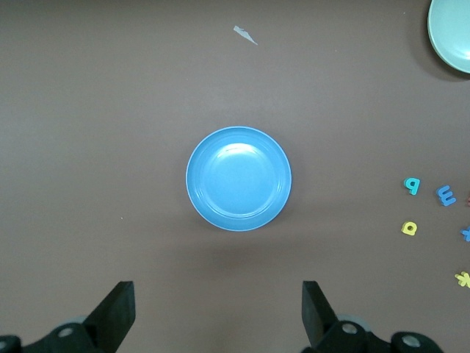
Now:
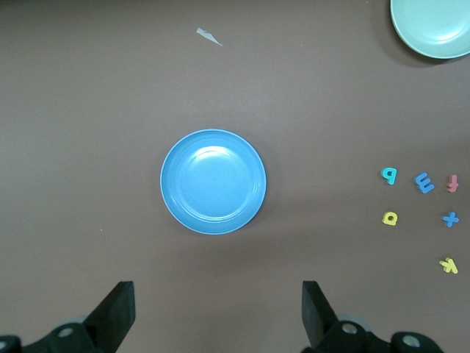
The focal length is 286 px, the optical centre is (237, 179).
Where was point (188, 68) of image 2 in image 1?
[222, 65]
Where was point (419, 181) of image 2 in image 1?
[441, 193]
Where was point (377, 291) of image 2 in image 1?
[390, 299]
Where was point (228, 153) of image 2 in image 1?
[254, 151]
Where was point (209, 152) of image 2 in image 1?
[236, 149]
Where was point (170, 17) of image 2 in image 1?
[208, 12]
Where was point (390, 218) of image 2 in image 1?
[409, 227]
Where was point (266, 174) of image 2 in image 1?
[291, 175]
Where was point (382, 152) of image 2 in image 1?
[407, 162]
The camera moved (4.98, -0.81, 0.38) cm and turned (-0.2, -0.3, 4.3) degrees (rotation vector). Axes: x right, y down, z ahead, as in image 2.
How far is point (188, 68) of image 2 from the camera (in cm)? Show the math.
Match in image 1: (222, 65)
Lens distortion: small
Without the rotation = (222, 65) rotated by (0.2, 0.3, -4.3) degrees = (215, 65)
Parallax in x = 215 - 188 = 27 px
Pixels from centre = 215 - 237 = -22 px
Depth = (focal length * move right - pixels from centre * move ahead) / parallax = (286 * 4.98 - (-22) * 0.38) / 27 = (1424.28 - (-8.36)) / 27 = 1432.64 / 27 = 53.1 cm
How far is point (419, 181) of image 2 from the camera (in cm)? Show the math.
Match in image 1: (441, 193)
Lens distortion: small
Without the rotation = (441, 193) rotated by (0.2, 0.3, -4.3) degrees = (444, 177)
Parallax in x = 444 - 419 = 25 px
Pixels from centre = 444 - 237 = 207 px
Depth = (focal length * move right - pixels from centre * move ahead) / parallax = (286 * 4.98 - 207 * 0.38) / 25 = (1424.28 - 78.66) / 25 = 1345.62 / 25 = 53.8 cm
